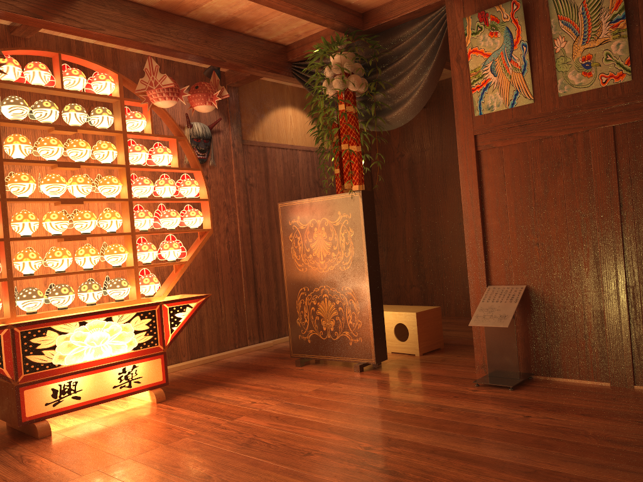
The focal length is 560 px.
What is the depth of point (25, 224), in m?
3.106
